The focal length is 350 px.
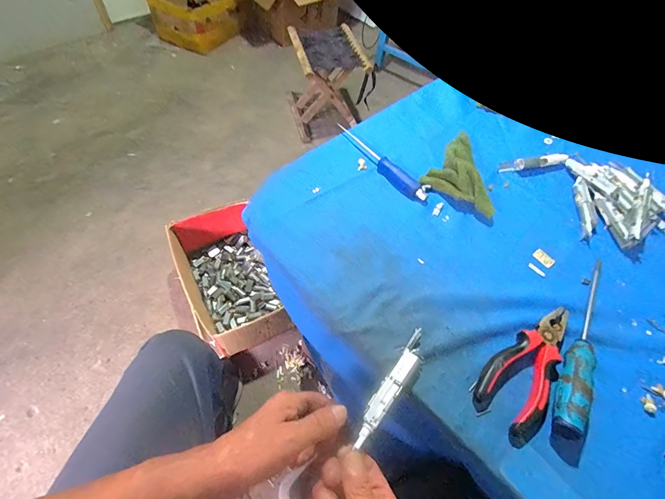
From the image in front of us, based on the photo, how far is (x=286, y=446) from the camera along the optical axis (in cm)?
27.9

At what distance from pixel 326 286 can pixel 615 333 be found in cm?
34.3

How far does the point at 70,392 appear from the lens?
88.5 cm

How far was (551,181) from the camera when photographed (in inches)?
21.08

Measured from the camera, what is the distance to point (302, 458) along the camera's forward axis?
322 millimetres

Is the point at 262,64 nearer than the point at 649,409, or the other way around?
the point at 649,409

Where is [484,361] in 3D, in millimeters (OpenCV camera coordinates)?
(165, 121, 377)

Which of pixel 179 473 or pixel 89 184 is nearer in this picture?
pixel 179 473

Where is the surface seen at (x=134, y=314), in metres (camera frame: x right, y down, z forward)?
(-0.577, 0.188, 1.012)

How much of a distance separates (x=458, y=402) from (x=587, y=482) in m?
0.129

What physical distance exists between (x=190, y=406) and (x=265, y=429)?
23.1 centimetres

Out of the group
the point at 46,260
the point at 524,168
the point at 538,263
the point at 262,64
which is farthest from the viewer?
the point at 262,64

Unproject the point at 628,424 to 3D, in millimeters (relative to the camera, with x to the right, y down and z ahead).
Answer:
(301, 178, 353)

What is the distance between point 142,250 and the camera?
113.7 cm

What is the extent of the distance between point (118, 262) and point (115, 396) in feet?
2.570

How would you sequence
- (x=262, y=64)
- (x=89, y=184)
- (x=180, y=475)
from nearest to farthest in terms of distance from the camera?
(x=180, y=475) < (x=89, y=184) < (x=262, y=64)

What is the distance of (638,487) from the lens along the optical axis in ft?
1.063

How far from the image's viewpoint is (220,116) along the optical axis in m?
1.648

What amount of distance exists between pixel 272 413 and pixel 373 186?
333 millimetres

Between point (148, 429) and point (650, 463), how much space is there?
0.550 meters

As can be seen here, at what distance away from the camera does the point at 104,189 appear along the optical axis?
128.1 centimetres

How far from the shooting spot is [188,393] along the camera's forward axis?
0.470 m

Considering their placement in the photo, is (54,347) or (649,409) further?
(54,347)
